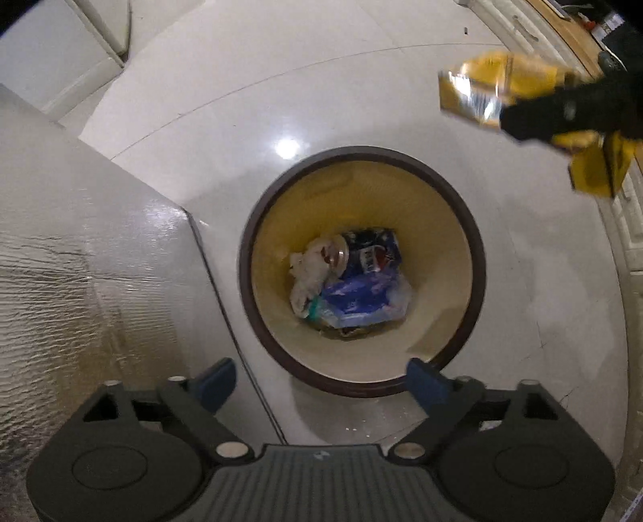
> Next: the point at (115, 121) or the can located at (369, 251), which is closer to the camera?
can located at (369, 251)
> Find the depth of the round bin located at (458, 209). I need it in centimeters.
27.9
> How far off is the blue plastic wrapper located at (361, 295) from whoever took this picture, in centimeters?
43.0
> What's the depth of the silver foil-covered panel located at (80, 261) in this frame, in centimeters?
15.5
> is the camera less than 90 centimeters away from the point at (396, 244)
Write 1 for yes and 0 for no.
1
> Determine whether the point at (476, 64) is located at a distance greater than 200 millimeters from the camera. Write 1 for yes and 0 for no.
0
